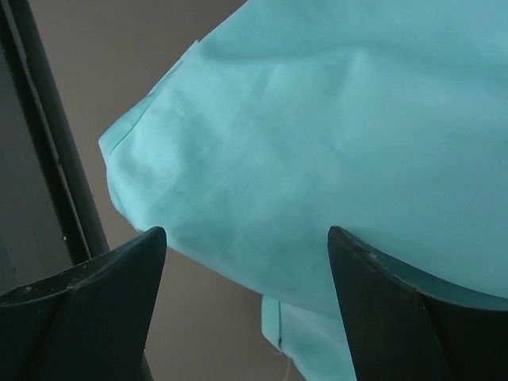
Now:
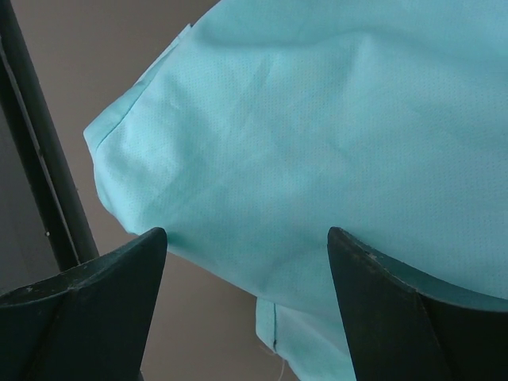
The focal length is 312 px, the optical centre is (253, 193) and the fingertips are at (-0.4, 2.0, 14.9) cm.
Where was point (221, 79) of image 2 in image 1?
[225, 89]
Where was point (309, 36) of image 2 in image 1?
[306, 49]
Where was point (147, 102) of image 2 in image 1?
[155, 111]
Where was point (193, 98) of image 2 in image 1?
[197, 106]
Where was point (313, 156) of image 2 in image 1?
[312, 159]
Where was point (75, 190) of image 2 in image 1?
[91, 196]
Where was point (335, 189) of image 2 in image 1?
[333, 189]
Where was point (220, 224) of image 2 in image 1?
[220, 222]
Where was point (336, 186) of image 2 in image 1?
[334, 186]
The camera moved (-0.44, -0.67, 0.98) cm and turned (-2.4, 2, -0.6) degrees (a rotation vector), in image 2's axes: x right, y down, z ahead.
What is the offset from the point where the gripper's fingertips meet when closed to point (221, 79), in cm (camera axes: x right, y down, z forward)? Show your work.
Match in image 1: (225, 89)
Lens distortion: small
Corrected for the turn = (225, 89) rotated by (2.4, -2, 0.6) degrees = (215, 73)
Shift in x = 215 - 221 = -6 px, too small to triangulate
Depth ≈ 16.5 cm
Right of the camera = (x - centre x) * depth / focal length = (221 - 253) * 16.5 / 312 = -1.7 cm
Down from the camera = (y - centre y) * depth / focal length = (79 - 193) * 16.5 / 312 = -6.0 cm
Offset = (right, down, depth) - fingertips = (-1.7, -6.0, 16.5) - (-0.4, 2.0, 14.9) = (-1.3, -8.0, 1.6) cm
Between the fingers? no
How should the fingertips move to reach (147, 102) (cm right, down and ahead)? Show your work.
Match in image 1: (155, 111)
Lens distortion: small
Corrected for the turn = (155, 111) rotated by (2.4, -2, 0.6) degrees = (143, 95)
Shift in y = 95 - 102 = -7 px, too small to triangulate
Depth ≈ 17.4 cm
Right of the camera = (x - centre x) * depth / focal length = (147 - 253) * 17.4 / 312 = -5.9 cm
Down from the camera = (y - centre y) * depth / focal length = (102 - 193) * 17.4 / 312 = -5.1 cm
Offset = (right, down, depth) - fingertips = (-5.9, -5.1, 17.4) - (-0.4, 2.0, 14.9) = (-5.5, -7.1, 2.5) cm
Between the fingers? no
